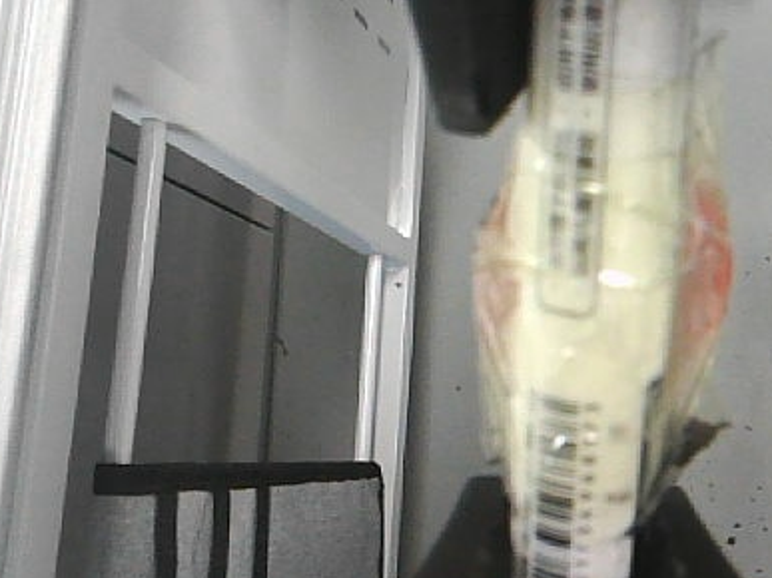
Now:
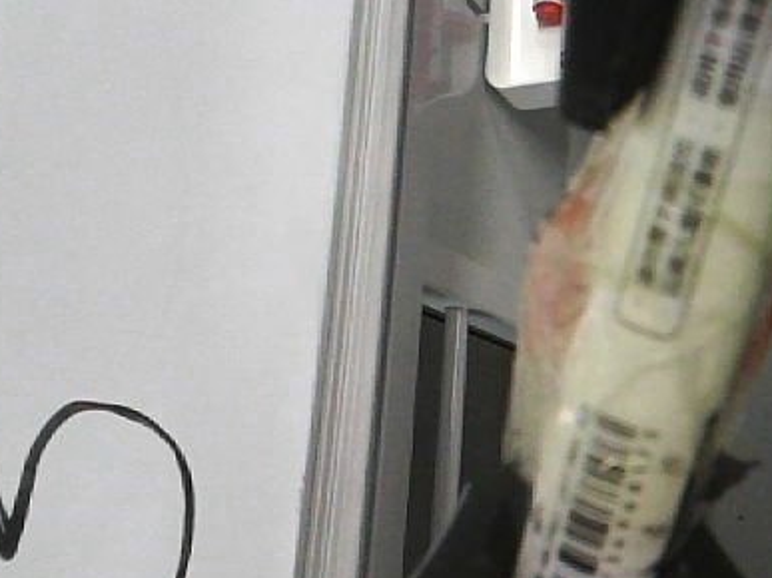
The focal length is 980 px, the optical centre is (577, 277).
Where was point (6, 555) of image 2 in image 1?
out of view
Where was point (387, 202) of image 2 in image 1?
out of view
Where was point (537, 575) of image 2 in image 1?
moved
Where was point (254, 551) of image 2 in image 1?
out of view
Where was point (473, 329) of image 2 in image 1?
[173, 147]
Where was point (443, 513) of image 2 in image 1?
[131, 326]
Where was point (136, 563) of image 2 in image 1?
out of view
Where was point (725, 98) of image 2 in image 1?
moved
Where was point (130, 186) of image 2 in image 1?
out of view
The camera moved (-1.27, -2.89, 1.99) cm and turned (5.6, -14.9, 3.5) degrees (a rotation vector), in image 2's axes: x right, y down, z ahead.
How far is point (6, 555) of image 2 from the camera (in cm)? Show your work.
Match in image 1: out of view, so can't triangulate
Depth: about 23.5 cm
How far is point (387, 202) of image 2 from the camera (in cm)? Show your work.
Match in image 1: out of view, so can't triangulate
Depth: about 30.8 cm
